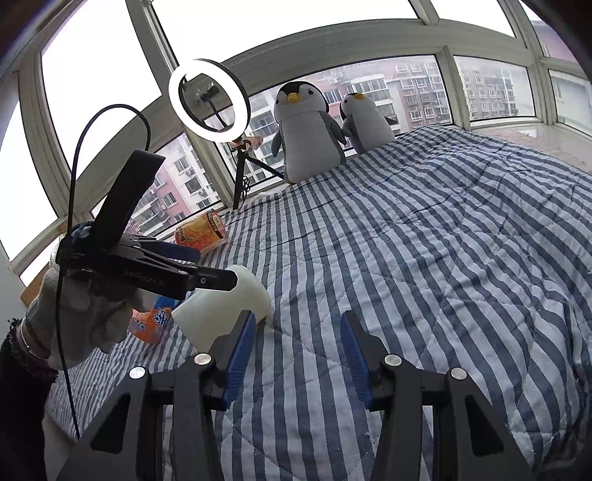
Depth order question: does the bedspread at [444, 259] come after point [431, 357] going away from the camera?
yes
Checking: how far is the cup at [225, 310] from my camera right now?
around 8.3 inches
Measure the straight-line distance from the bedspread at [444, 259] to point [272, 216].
around 13.9 inches
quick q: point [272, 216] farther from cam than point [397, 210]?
yes
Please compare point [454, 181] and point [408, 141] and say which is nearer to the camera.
point [454, 181]
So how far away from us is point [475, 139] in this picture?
around 13.0 inches
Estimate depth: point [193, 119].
around 20.0 inches
